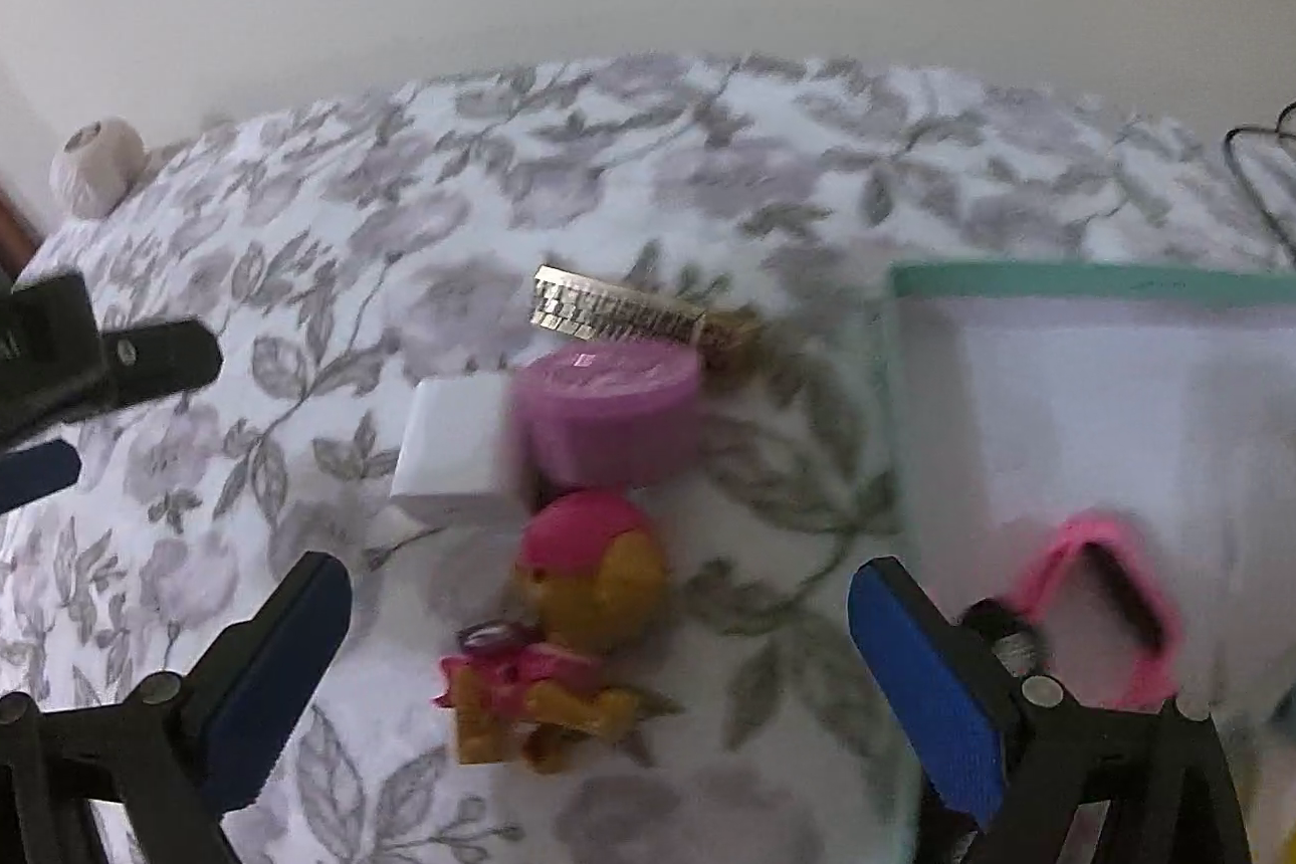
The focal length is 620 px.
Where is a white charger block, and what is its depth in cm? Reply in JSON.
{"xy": [463, 466], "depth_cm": 17.3}
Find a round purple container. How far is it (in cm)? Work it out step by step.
Location: (609, 412)
Edges: (520, 413), (698, 413)
Size in the image = 698 - 520 = 178 px
Physical size: about 4.9 cm
Depth = focal length * physical size / size in the image = 620 * 4.9 / 178 = 17.1 cm
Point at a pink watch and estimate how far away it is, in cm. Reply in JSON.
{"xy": [1099, 538], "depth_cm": 11.6}
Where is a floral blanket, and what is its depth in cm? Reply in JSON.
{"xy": [358, 248], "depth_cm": 29.2}
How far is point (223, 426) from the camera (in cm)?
24.8
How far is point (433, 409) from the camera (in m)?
0.188
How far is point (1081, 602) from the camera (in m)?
0.124
